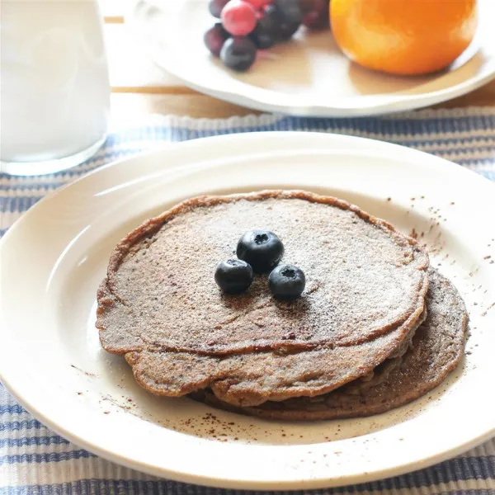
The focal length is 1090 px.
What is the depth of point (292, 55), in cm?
57.1
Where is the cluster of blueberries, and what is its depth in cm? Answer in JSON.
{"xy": [260, 262], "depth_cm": 39.0}
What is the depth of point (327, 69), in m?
0.557
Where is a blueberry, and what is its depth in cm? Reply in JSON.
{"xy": [260, 250], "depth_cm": 38.9}
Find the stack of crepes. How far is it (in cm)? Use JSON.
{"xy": [268, 339], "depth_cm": 36.6}
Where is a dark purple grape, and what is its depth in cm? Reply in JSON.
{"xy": [280, 23], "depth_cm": 57.3}
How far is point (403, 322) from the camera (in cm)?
37.0
